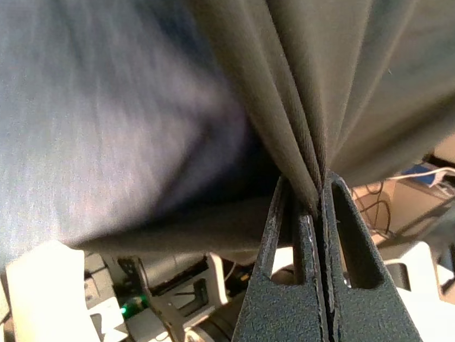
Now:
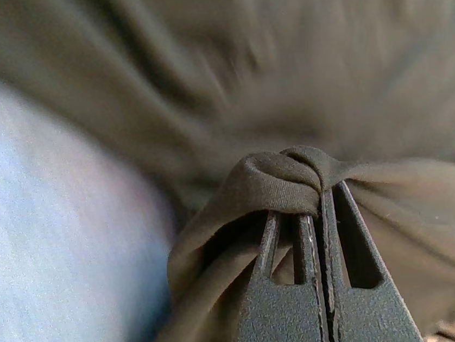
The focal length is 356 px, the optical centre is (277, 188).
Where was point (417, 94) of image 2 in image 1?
out of view
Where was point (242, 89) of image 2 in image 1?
out of view
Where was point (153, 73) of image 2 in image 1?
out of view
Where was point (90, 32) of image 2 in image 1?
out of view
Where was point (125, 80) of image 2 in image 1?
out of view
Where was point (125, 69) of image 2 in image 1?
out of view
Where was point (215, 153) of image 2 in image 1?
out of view
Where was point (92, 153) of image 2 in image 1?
out of view
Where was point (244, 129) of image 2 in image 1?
out of view
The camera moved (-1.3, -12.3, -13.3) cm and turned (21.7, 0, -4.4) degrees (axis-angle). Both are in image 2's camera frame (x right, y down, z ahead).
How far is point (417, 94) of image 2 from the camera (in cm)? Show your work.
In image 1: out of view, so can't triangulate
Estimated depth ≈ 30.9 cm
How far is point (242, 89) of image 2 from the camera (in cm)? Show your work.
In image 1: out of view, so can't triangulate
Estimated depth ≈ 19.8 cm
